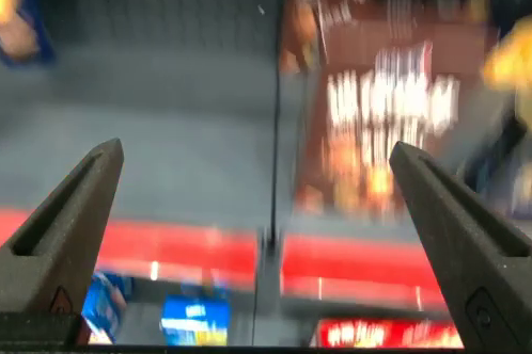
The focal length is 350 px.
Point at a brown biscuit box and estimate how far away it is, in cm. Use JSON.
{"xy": [403, 49], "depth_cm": 19.0}
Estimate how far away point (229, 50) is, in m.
0.478
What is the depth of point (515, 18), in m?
0.388
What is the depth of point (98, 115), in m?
0.383
